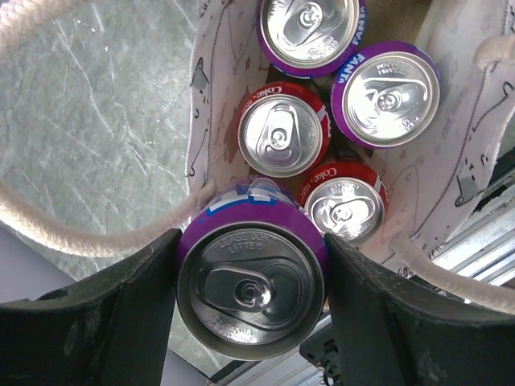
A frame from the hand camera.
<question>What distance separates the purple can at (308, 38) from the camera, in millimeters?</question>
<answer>The depth is 176 mm.</answer>
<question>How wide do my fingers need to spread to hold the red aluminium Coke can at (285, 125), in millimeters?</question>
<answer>Best guess: 59 mm.</answer>
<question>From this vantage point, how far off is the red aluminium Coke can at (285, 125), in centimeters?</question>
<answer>Estimated at 19.6 cm.</answer>
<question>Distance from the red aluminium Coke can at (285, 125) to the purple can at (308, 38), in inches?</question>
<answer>Best guess: 2.0 in.</answer>
